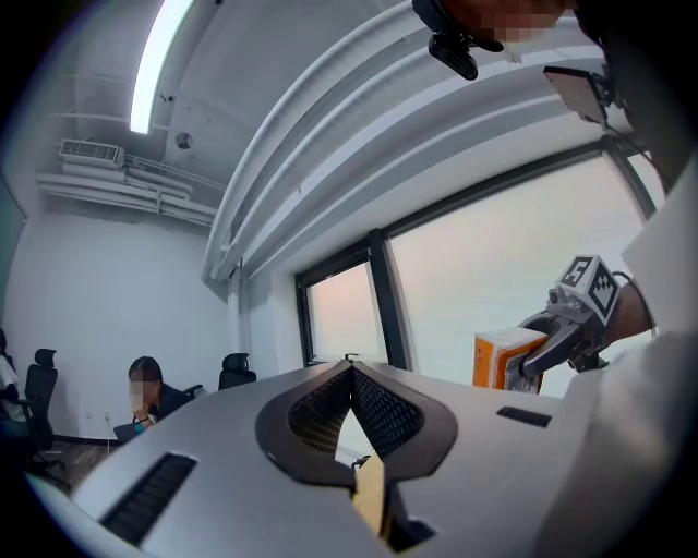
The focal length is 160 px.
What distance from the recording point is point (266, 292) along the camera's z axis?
1449 mm

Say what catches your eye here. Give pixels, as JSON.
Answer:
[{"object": "orange tissue pack", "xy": [504, 361]}]

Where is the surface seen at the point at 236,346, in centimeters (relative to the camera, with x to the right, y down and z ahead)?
(-117.3, 68.0, 144.9)

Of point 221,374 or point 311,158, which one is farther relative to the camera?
point 221,374

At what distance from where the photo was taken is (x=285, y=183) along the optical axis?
0.776 m

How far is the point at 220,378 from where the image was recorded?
3.657 feet

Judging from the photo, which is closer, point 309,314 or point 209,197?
point 309,314

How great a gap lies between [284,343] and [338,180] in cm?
130.1

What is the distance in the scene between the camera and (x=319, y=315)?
1.425 meters

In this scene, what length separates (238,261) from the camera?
4.689ft

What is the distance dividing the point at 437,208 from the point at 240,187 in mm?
1087

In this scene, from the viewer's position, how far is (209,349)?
1.565 meters

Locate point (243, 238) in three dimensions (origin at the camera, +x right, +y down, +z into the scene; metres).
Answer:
(-0.830, -0.335, 1.149)

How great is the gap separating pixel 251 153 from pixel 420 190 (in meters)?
0.814

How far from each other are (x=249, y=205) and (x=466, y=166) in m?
2.260

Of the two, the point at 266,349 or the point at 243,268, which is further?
the point at 243,268

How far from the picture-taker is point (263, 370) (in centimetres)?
144.8

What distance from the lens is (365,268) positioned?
1130 millimetres
